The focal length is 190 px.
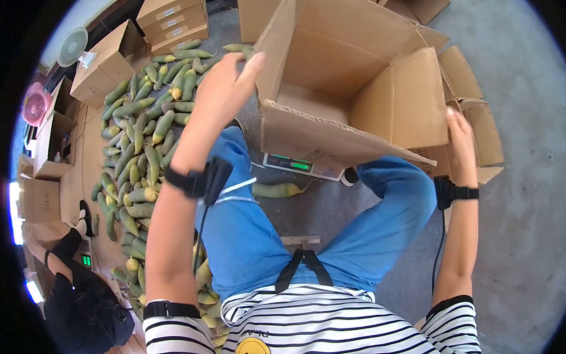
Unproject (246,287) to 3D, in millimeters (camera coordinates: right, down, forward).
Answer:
(-84, 235, 358)

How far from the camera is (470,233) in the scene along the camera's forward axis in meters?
0.20

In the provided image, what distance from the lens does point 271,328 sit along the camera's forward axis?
0.20 meters

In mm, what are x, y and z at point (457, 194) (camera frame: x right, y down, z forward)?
(322, 28, 245)

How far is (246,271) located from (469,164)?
1.571ft

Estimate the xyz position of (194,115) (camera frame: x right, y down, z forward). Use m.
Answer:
(-0.104, -0.072, 0.200)

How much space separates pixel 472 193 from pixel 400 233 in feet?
0.66

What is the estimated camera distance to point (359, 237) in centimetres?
41.4

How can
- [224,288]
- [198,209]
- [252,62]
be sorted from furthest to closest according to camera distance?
[224,288], [198,209], [252,62]

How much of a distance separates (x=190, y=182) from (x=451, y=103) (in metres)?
0.74

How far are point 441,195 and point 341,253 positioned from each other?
26.5 cm

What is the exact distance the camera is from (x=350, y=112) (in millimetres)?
690

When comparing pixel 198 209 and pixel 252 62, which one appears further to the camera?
pixel 198 209

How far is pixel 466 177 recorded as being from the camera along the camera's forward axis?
8.63 inches

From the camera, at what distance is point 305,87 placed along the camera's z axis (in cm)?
66.2

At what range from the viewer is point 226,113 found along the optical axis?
0.21 meters

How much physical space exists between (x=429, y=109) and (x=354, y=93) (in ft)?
1.20

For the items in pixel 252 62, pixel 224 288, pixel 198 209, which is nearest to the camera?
pixel 252 62

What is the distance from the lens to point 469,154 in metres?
0.22

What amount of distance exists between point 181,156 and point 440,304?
0.44 metres

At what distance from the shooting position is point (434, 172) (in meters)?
0.65

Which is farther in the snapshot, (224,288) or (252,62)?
(224,288)
